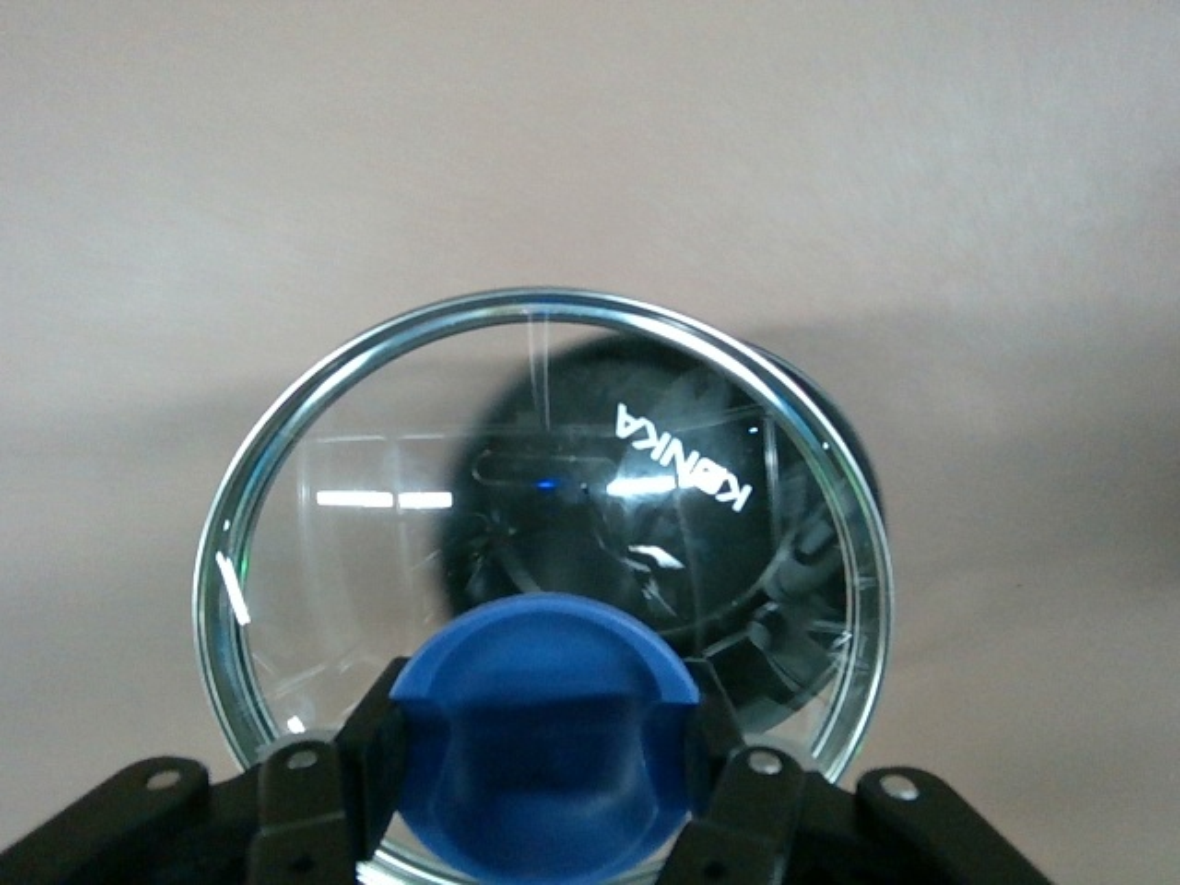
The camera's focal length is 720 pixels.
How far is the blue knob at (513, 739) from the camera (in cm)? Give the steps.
Real span ~ 5.2 cm
Opposite edges: (408, 739), (684, 739)
Span in the image = 684 - 408 = 276 px
Distance from the camera = focal length * real span / span in the image = 720 * 5.2 / 276 = 13.6 cm
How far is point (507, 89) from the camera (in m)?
0.31
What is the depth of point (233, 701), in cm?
17.6
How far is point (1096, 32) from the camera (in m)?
0.30
